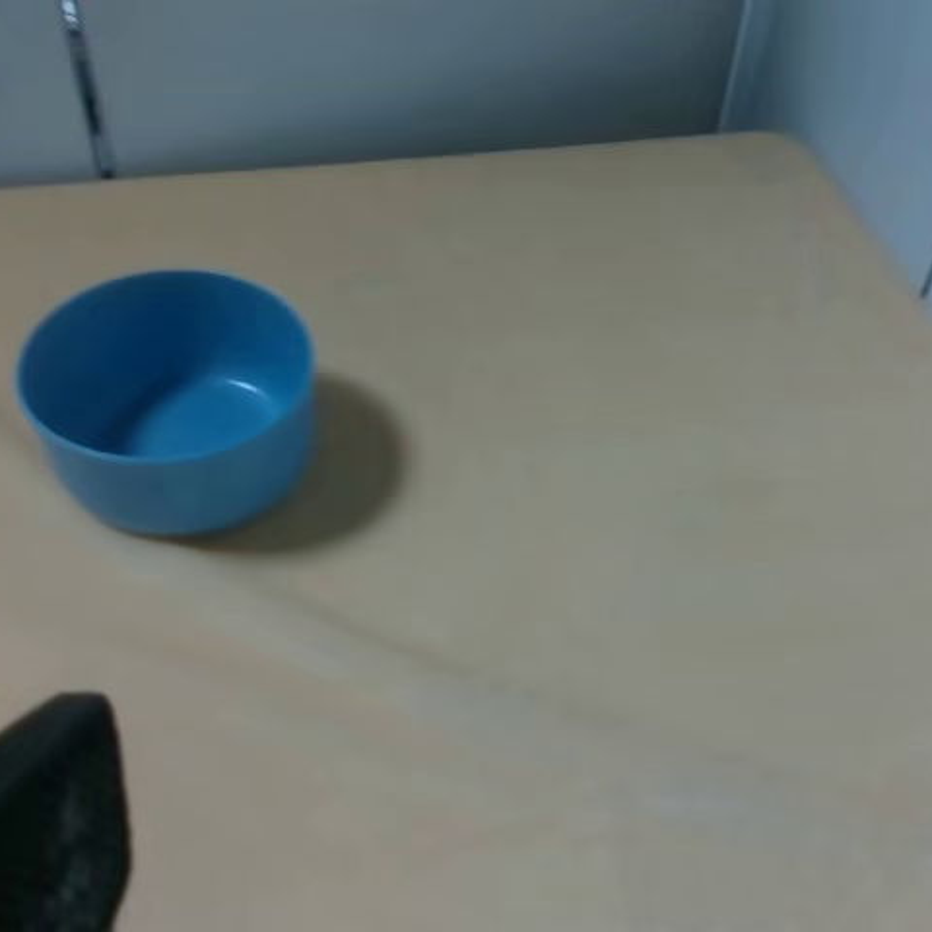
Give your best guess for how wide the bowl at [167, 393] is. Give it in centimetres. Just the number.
11.0
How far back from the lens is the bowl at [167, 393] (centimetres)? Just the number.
53.1
